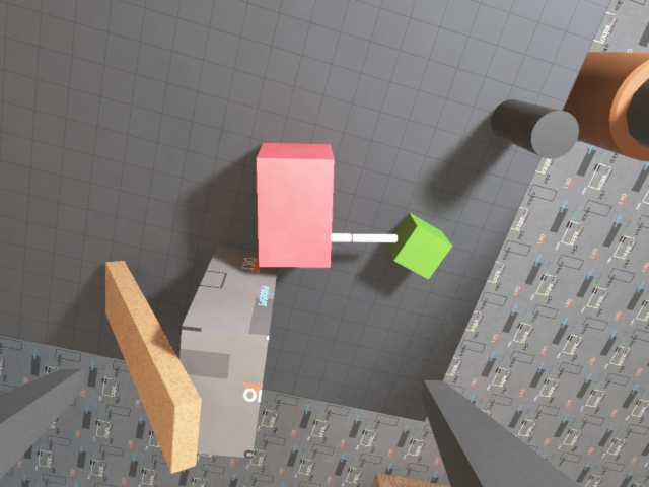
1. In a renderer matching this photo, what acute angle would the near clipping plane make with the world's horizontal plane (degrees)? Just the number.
22
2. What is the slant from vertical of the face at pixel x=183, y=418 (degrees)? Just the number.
59
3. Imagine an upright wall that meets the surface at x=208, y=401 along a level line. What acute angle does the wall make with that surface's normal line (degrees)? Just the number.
0
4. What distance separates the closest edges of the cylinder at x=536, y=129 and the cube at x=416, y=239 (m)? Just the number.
0.10
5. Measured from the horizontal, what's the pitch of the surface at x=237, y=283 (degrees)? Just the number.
90
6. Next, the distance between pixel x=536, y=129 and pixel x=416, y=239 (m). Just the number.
0.13
